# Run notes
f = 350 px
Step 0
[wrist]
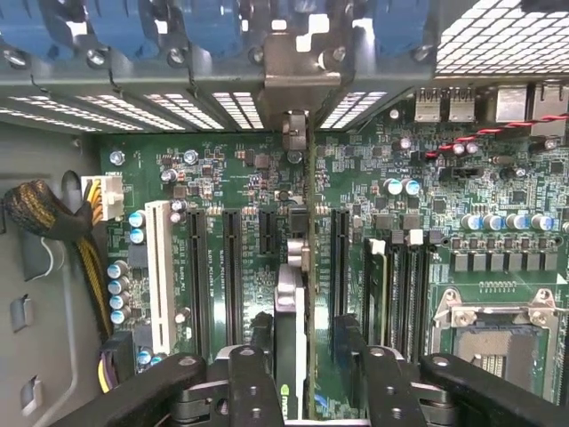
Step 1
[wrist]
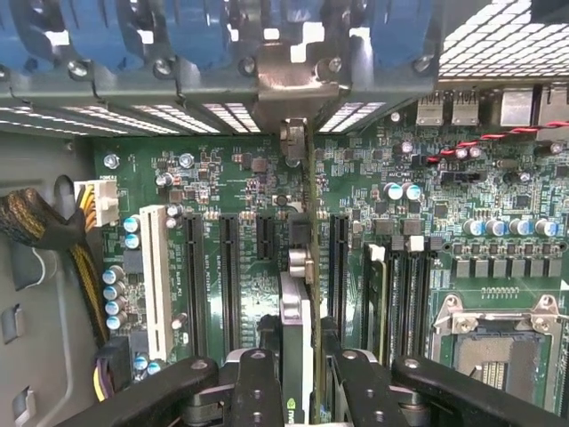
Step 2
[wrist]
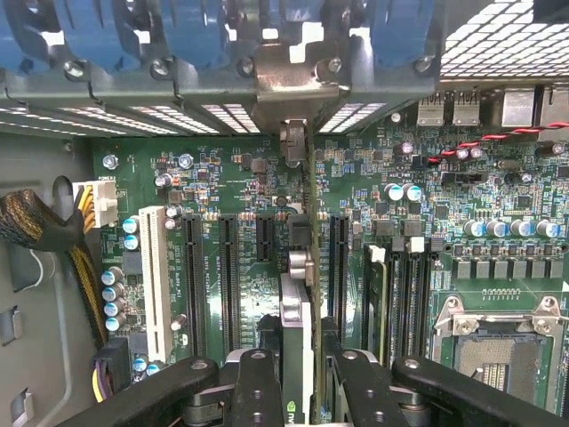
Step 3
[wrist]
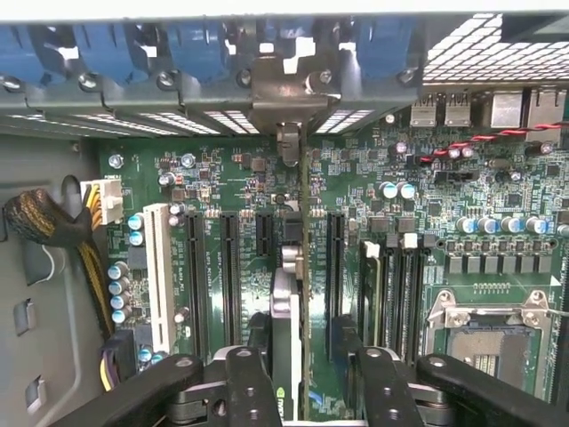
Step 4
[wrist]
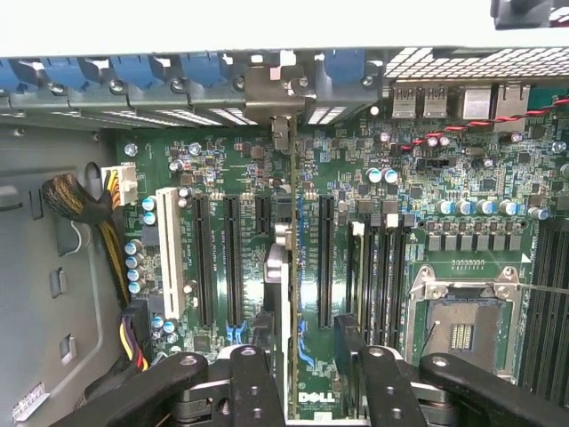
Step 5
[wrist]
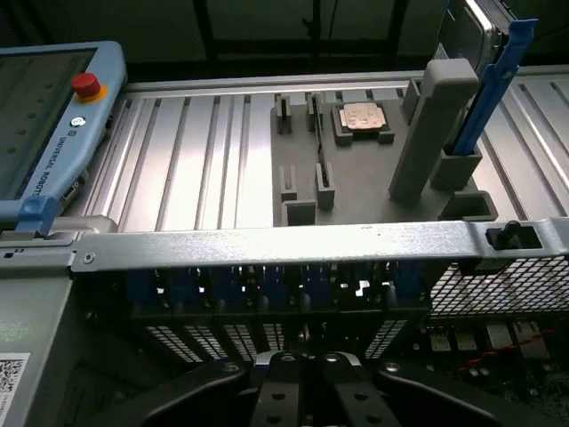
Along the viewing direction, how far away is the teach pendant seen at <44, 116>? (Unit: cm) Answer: 40.3
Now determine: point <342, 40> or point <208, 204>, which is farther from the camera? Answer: point <342, 40>
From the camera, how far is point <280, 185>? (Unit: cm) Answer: 37.2
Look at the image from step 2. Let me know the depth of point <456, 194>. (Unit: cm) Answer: 19.5
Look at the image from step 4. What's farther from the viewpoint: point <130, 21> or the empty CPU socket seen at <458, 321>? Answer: empty CPU socket seen at <458, 321>
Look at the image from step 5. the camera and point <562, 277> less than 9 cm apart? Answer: No
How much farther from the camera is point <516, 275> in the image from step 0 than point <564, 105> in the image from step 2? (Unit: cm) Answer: 4.7
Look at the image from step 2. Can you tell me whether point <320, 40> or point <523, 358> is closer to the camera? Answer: point <320, 40>
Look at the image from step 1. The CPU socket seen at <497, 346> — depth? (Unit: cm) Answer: 20.6
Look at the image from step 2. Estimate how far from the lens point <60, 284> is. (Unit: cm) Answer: 17.7
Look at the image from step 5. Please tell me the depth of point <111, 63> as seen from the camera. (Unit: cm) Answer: 45.2
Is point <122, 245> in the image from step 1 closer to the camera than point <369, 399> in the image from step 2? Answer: No
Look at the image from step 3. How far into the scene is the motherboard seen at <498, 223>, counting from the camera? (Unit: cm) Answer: 20.3
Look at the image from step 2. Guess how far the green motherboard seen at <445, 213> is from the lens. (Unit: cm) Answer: 19.5
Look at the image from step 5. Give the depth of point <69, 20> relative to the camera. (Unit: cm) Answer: 146.9
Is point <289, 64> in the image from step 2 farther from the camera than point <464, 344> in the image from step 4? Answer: No
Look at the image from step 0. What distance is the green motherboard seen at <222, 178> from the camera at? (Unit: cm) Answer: 20.0
